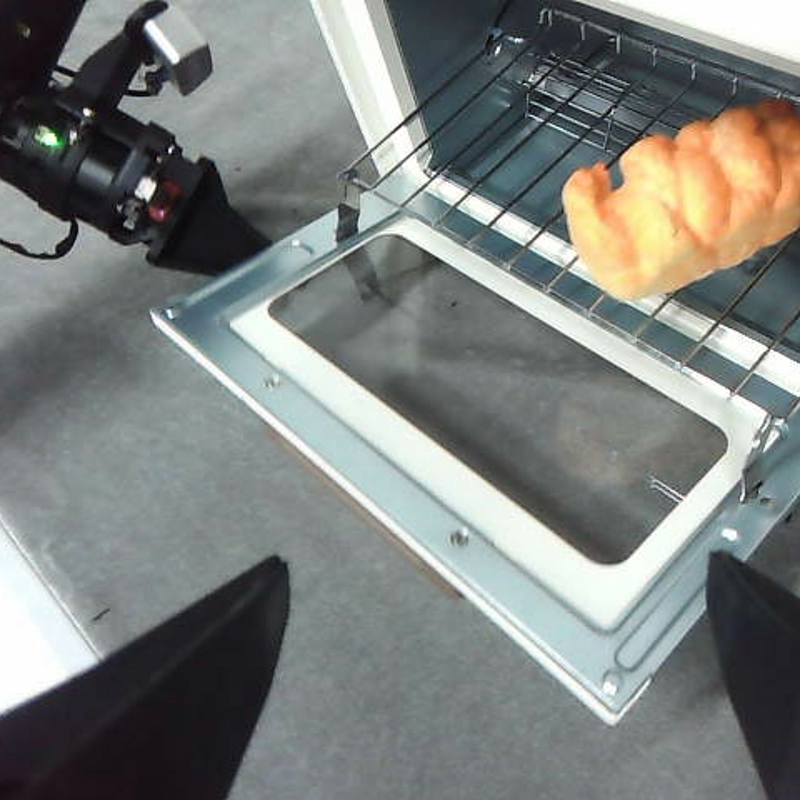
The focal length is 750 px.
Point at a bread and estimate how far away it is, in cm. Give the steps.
Pixel: (707, 195)
Edge pixels: (678, 134), (734, 263)
Span in pixels = √((734 − 678)² + (263 − 134)²) = 141 px
Physical span ≈ 5.4 cm
Distance from the camera = focal length × physical span ÷ span in pixels = 750 × 5.4 ÷ 141 = 28.7 cm
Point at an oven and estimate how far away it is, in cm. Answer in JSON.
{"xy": [559, 440], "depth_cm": 38.6}
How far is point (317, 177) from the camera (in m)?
0.531
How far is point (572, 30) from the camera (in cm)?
44.6
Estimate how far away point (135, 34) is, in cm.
37.1
